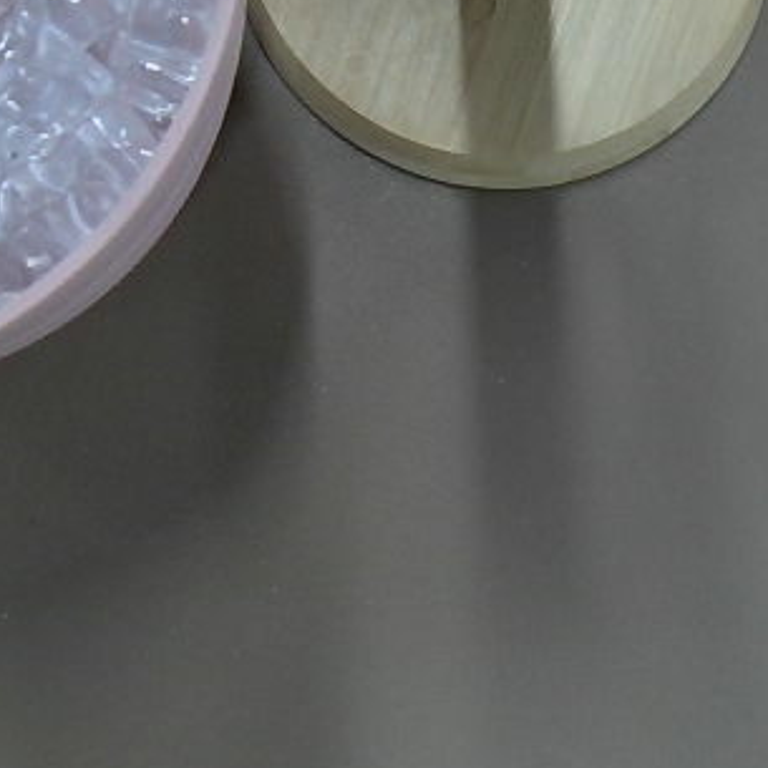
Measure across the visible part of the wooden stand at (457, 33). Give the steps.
Real span ≈ 13.6 cm
Endpoints: (258, 33), (749, 33)
Span in the image = 749 - 258 = 491 px
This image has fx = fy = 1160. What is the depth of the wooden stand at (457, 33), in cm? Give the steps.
Depth = focal length * real span / span in the image = 1160 * 13.6 / 491 = 32.1 cm
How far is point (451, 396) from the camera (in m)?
0.322
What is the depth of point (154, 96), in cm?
24.9
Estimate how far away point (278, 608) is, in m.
0.316
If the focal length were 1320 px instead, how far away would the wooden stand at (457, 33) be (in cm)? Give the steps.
Depth = focal length * real span / span in the image = 1320 * 13.6 / 491 = 36.6 cm
